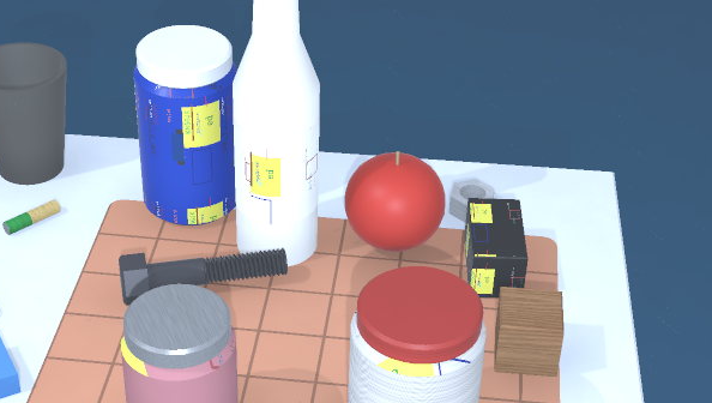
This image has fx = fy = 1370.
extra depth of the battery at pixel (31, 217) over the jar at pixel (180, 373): 0.229 metres.
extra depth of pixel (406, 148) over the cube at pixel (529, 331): 1.441 metres.
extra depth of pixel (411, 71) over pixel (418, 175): 1.551 metres.
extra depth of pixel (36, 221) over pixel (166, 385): 0.232 metres.
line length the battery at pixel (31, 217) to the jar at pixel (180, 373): 0.283 metres.
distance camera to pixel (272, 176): 0.954 metres.
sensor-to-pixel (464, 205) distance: 1.046 metres.
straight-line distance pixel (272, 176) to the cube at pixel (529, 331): 0.209 metres.
